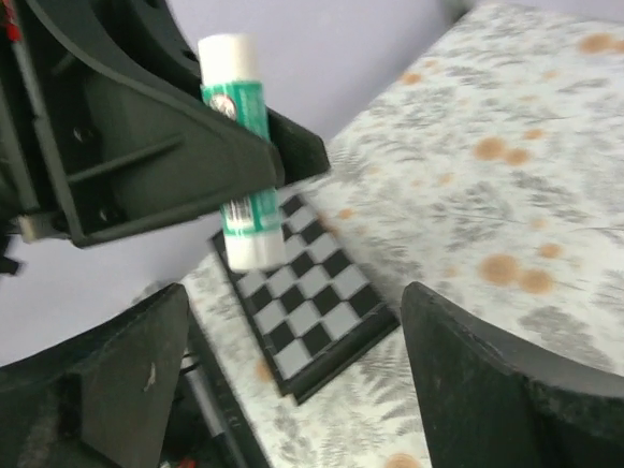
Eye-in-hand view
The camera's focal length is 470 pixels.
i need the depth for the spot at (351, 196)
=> 69.2 centimetres
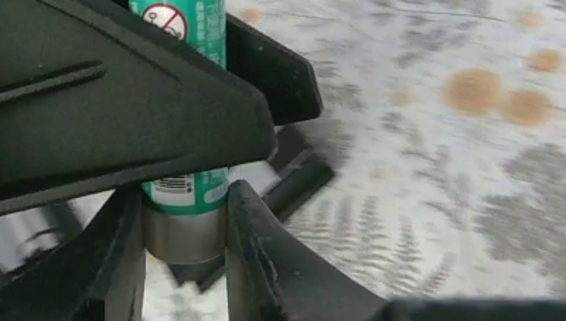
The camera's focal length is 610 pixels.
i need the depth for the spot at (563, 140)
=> 45.7 centimetres
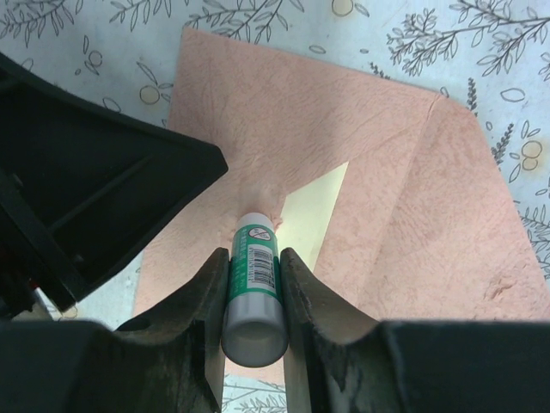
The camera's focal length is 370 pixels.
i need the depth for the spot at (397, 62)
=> 15.9 centimetres
